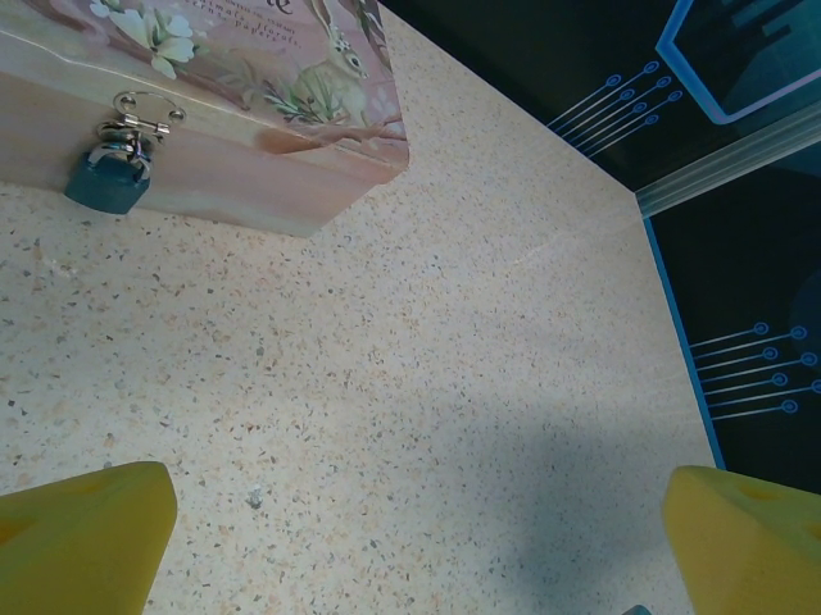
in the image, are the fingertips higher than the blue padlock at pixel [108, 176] no
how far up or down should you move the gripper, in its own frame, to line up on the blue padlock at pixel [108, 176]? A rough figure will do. 3 centimeters up
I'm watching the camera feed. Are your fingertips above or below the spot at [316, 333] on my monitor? below
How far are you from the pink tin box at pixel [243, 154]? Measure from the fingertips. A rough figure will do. 17 centimeters
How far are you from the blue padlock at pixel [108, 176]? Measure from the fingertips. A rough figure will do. 18 centimeters
